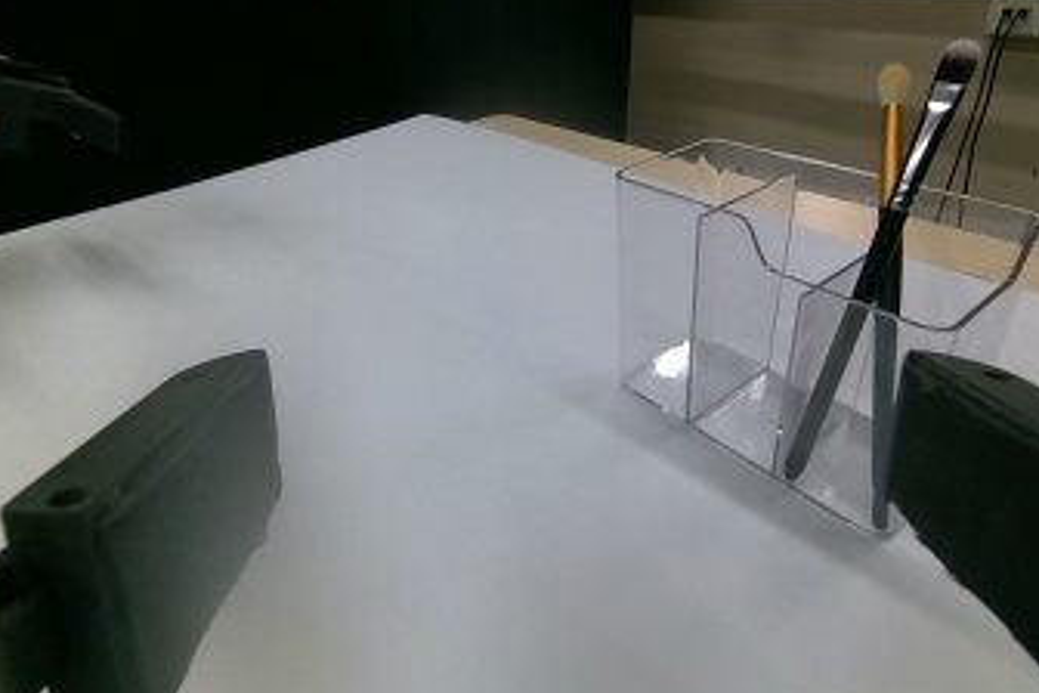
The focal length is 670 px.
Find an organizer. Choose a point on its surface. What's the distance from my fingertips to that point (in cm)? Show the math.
Where the fingertips would meet: at (574, 372), depth ≈ 11.2 cm
Organizer: at (774, 202), depth ≈ 25.5 cm
Ahead = object depth − fingertip depth = 25.5 − 11.2 = 14.3 cm
Right of the fingertips ≈ 8.8 cm
Down from the fingertips ≈ -5.6 cm
Straight-line distance = √(ahead² + right² + down²) = √(14.3² + 8.8² + (-5.6)²) = 17.7 cm
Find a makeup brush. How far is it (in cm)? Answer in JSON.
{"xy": [963, 54], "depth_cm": 20.2}
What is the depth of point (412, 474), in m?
0.271
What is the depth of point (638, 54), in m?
1.768
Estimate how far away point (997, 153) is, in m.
1.266
